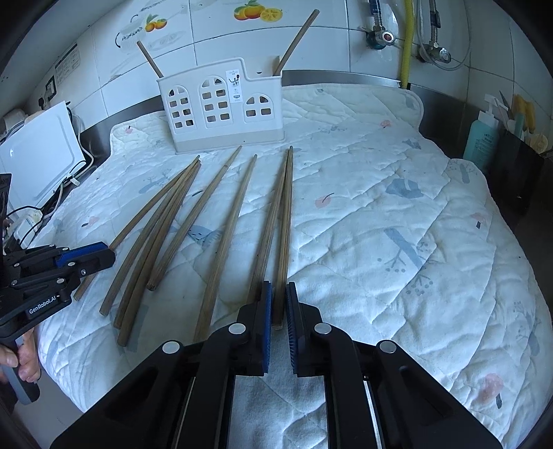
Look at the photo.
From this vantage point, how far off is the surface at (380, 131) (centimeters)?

34.3 cm.

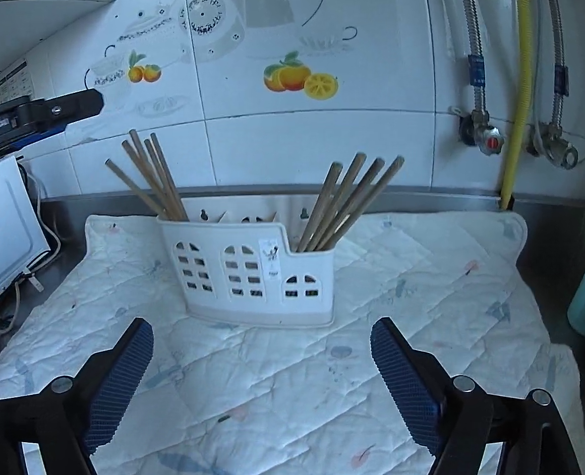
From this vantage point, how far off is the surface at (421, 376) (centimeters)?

8.0 cm.

